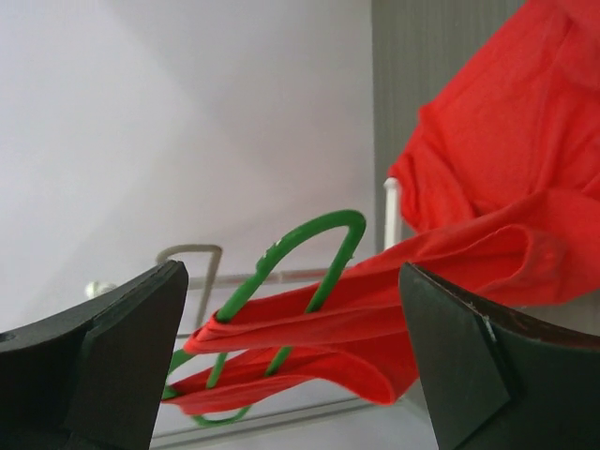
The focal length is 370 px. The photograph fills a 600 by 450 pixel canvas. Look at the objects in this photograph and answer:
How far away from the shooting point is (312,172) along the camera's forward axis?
79.8 centimetres

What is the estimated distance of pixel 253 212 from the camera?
2.492ft

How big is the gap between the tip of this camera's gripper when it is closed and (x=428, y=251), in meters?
0.217

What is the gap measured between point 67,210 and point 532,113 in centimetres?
74.0

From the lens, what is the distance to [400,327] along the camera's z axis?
0.297 meters

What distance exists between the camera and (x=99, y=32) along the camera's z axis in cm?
66.1

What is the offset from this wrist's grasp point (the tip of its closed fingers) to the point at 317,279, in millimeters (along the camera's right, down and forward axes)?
(34, 80, 534)

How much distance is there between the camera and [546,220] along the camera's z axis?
38.7 cm

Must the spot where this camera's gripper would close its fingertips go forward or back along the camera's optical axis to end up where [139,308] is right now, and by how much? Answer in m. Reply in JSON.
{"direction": "back", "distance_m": 0.044}

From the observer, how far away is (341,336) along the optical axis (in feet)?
0.928

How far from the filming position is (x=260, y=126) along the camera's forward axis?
760 mm

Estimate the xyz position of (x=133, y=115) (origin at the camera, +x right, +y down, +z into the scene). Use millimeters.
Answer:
(-312, -207, 682)

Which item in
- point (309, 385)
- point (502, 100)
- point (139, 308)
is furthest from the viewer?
point (309, 385)

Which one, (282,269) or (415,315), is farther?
(282,269)

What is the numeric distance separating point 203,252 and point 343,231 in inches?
11.99

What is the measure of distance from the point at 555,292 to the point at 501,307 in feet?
1.129

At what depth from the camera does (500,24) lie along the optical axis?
504mm

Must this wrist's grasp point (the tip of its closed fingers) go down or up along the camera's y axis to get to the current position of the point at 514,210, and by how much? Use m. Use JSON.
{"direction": "up", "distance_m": 0.035}

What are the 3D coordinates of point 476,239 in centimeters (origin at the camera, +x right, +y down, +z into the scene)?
(16.3, 1.2, 33.9)

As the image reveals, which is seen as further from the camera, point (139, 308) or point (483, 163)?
point (483, 163)

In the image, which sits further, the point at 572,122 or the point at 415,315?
the point at 572,122

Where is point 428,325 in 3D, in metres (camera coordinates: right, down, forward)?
(0.041, 0.032, 0.119)

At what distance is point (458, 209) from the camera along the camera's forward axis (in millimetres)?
574

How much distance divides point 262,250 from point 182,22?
473 mm

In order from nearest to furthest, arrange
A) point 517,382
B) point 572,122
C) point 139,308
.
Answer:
point 517,382
point 139,308
point 572,122

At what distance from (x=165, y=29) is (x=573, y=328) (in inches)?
31.85

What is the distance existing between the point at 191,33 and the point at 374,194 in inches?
19.90
